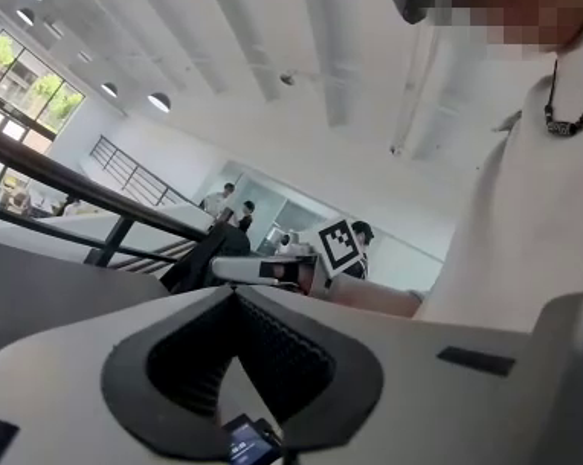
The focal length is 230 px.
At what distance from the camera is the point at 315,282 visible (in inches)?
11.58

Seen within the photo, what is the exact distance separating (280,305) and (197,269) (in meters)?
1.140

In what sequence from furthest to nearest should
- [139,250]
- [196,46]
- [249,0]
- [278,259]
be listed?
[196,46]
[249,0]
[139,250]
[278,259]

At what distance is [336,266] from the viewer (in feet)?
1.015

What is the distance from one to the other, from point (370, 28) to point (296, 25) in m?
1.032

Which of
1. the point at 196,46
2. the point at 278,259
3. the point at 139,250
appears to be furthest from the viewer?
the point at 196,46

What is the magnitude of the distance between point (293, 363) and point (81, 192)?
0.916 metres

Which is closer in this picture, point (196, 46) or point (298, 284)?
point (298, 284)

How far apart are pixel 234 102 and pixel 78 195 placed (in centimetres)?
511.0

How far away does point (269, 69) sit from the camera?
135.32 inches

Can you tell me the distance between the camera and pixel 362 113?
3777 millimetres

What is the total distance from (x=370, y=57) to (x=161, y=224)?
11.031 ft

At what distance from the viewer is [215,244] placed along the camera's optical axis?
4.001ft

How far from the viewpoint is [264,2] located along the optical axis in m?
2.168

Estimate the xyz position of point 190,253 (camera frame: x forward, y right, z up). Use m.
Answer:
(1.164, -0.528, -0.130)

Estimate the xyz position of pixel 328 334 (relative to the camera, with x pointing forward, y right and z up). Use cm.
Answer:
(8.0, 1.3, -3.5)

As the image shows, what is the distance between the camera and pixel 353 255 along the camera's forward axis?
327 mm

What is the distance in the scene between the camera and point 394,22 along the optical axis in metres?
1.990

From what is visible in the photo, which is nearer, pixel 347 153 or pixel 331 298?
pixel 331 298

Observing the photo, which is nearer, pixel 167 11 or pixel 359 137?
pixel 167 11

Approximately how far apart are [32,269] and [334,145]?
481.2cm

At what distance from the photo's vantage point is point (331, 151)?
455.8 centimetres

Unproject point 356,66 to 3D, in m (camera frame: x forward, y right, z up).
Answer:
(2.870, 1.081, 2.369)
